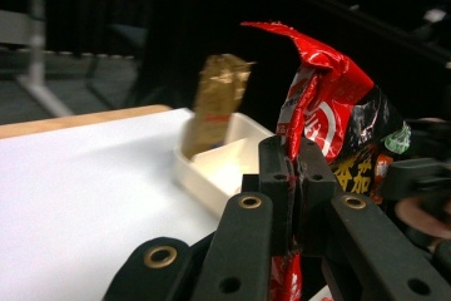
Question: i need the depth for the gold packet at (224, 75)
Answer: Roughly 37.0 centimeters from the viewpoint.

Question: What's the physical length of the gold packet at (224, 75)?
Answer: I'd put the gold packet at (224, 75) at 14.2 centimeters.

